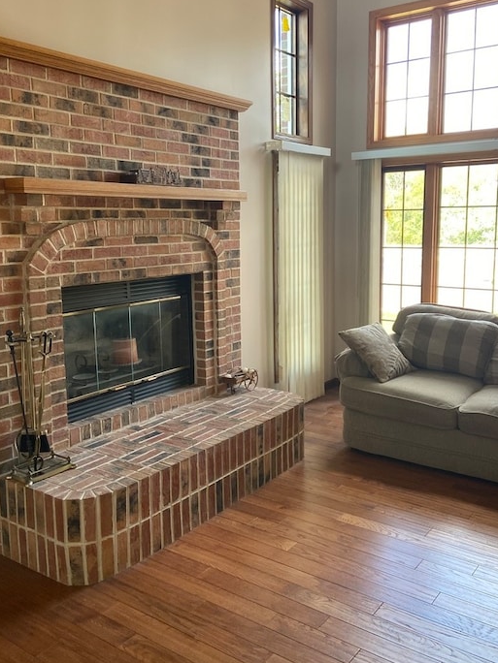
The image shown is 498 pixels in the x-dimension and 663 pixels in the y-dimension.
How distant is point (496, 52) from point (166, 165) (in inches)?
110

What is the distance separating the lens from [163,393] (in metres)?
3.92

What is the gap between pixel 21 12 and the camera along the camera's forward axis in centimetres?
284

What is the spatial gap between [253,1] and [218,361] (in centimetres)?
252

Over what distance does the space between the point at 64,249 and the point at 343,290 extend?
312 centimetres

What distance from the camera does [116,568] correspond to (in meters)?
2.83

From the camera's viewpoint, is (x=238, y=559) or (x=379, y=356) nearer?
(x=238, y=559)

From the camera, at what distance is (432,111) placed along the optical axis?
4.94m

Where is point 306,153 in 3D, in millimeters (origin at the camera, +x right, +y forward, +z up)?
(442, 4769, 1374)

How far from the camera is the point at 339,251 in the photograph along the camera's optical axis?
561cm

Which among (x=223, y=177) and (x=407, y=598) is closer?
(x=407, y=598)

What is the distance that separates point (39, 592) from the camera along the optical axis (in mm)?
2697

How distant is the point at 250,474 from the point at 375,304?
2.30 metres

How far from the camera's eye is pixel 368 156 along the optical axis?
511cm

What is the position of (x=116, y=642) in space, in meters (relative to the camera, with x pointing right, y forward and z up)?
(-0.49, 2.38, -1.16)

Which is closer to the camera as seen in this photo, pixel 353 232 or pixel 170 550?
pixel 170 550

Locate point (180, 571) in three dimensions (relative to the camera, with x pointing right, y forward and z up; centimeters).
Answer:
(-31, 283, -107)

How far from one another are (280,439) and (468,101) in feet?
10.0

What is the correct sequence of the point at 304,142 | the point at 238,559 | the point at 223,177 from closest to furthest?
1. the point at 238,559
2. the point at 223,177
3. the point at 304,142

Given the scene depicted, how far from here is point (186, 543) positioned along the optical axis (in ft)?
10.1

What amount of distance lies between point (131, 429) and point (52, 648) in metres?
1.30

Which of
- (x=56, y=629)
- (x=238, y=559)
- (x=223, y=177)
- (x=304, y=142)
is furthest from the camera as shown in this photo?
(x=304, y=142)

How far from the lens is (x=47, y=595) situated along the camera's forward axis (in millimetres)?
2677
